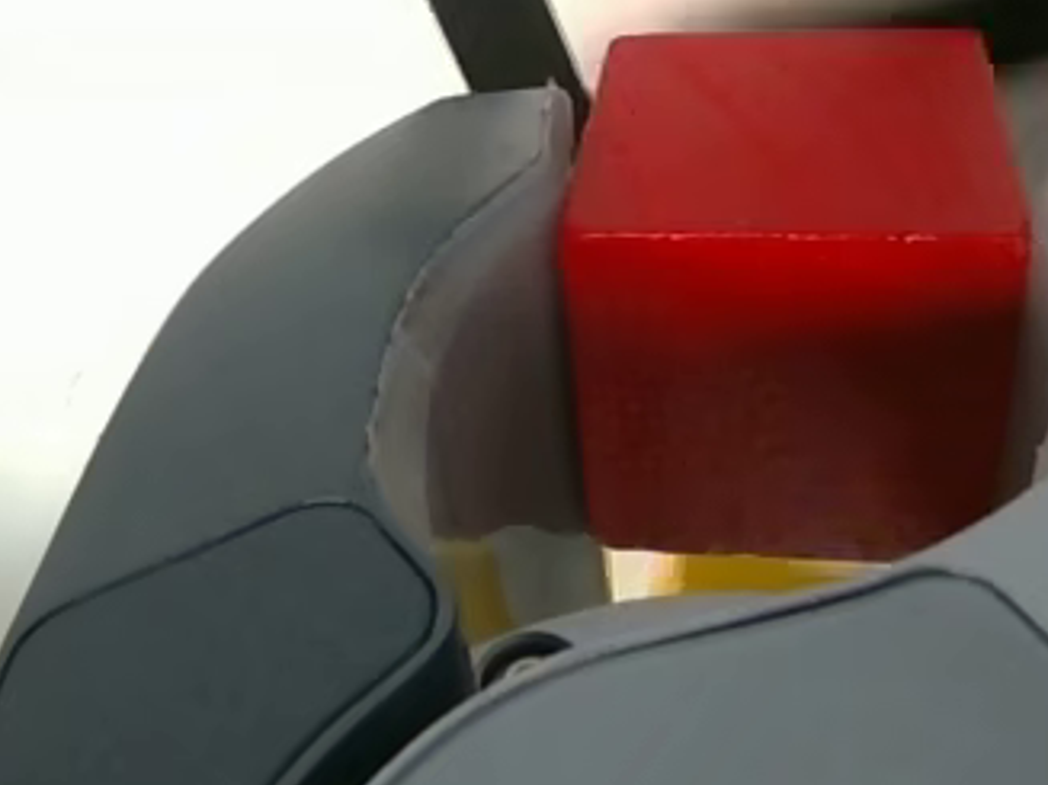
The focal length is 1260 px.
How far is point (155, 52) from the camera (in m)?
0.21
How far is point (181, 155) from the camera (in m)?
0.22
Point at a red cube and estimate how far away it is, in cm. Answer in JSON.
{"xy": [780, 360], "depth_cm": 11.4}
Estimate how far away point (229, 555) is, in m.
0.07
